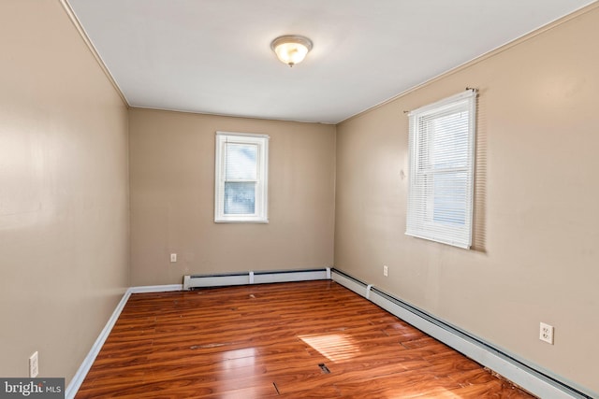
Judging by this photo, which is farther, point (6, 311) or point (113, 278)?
point (113, 278)

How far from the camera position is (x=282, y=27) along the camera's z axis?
7.22ft

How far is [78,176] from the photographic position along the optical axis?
2188 mm

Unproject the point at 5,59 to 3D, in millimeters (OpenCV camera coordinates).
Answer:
(-1186, -566, 1318)

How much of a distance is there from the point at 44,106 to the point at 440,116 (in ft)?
9.84

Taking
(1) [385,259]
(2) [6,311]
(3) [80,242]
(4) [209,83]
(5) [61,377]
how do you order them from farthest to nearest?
(1) [385,259] > (4) [209,83] > (3) [80,242] > (5) [61,377] > (2) [6,311]

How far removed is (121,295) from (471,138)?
3.93m

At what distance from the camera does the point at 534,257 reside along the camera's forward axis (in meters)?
2.24

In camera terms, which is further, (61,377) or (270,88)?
(270,88)

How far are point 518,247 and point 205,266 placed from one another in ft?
12.2

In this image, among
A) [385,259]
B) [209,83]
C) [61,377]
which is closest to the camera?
[61,377]

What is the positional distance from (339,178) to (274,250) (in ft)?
4.87

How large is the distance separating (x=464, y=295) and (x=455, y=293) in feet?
0.34

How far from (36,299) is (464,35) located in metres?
3.01

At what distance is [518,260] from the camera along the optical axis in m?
2.36

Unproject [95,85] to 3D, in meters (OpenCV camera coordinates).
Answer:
(-1.63, -0.91, 2.62)

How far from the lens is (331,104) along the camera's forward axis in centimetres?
402

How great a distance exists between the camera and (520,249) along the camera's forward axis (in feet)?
7.66

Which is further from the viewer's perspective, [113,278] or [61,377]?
[113,278]

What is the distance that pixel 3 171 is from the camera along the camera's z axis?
1308 millimetres

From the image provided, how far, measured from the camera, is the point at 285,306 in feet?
12.6

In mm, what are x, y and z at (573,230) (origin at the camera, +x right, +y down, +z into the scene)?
(1686, 190, 2016)

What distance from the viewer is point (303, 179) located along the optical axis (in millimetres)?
5055
